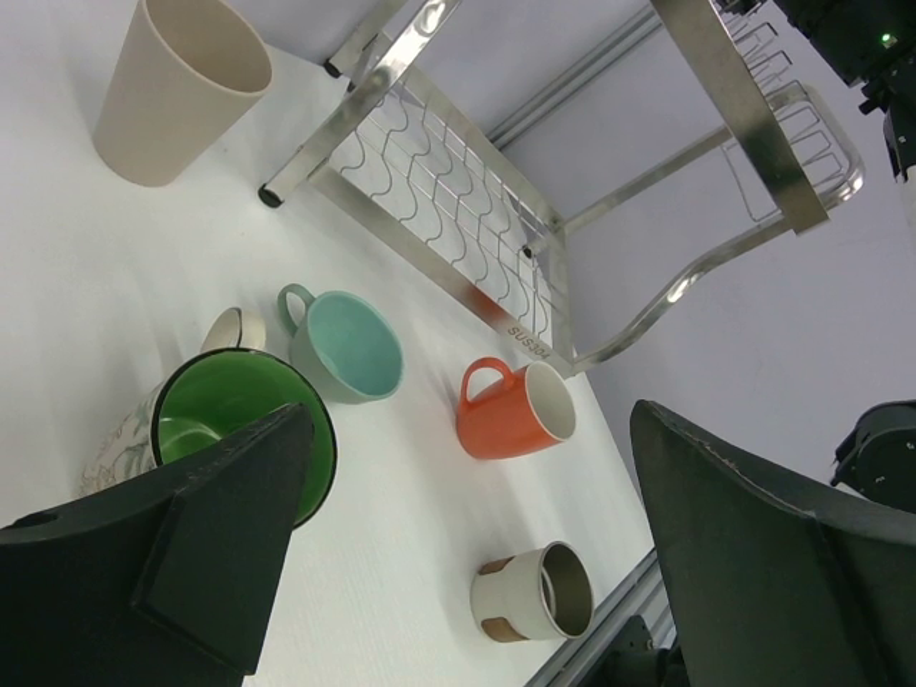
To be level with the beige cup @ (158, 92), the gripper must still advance 26.4 cm.
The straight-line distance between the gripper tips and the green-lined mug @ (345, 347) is 34.8 cm.
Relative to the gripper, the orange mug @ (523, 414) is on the right.
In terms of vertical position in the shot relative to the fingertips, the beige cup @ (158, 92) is further up.
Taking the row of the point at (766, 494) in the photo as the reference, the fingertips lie above it.
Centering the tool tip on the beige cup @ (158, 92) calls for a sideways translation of 19.8 cm left.
